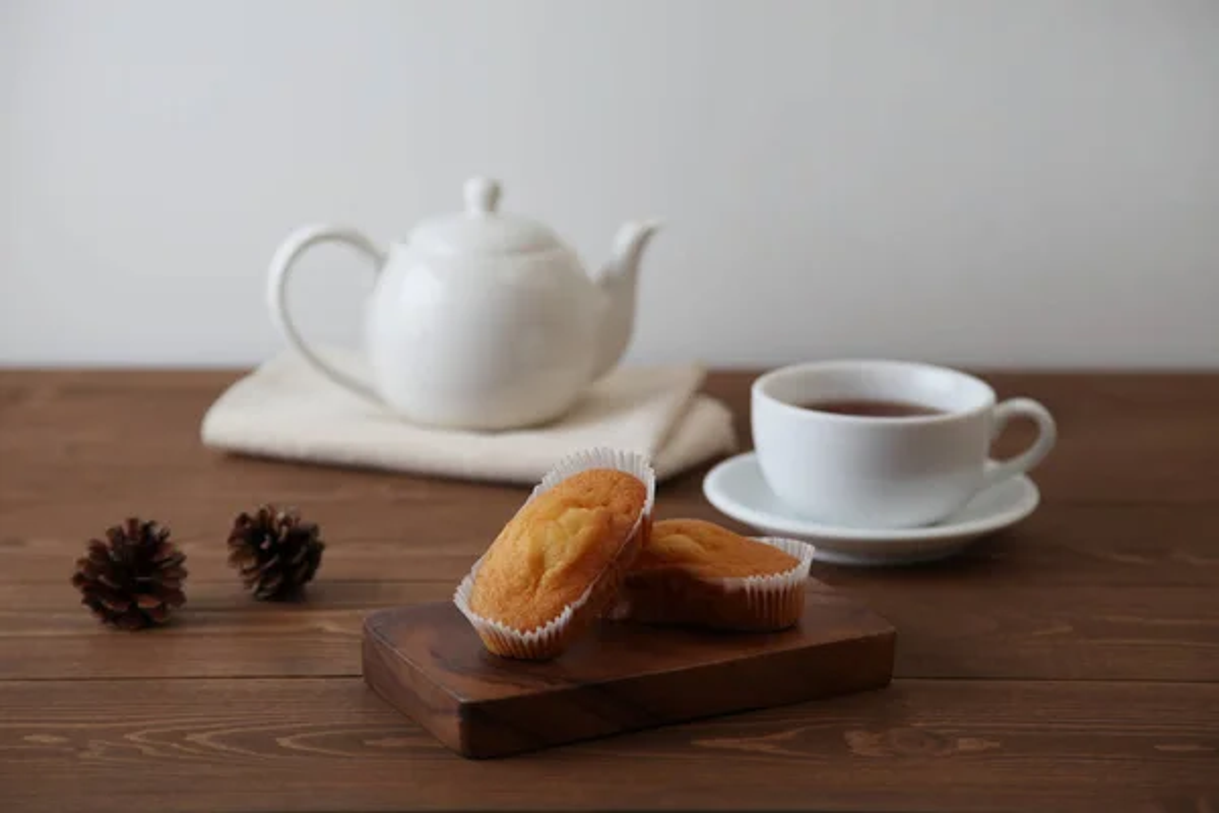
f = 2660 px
### length the muffin at x=559, y=555 please
Measure in mm. No need to be exact.
86mm

### Could you tell me the width of the muffin at x=559, y=555 in mm? No need to be exact.
46mm

### How long is the white saucer physically in mm? No need to be exact.
134mm

### depth of the white ceramic teapot
Measure in mm. No need to be exact.
1252mm

### real length of the white paper cupcake liner at x=600, y=584 in mm? No need to be exact.
84mm

### Counting whichever dimension is longest, which is bigger, the white ceramic teapot or the white cloth napkin?
The white cloth napkin

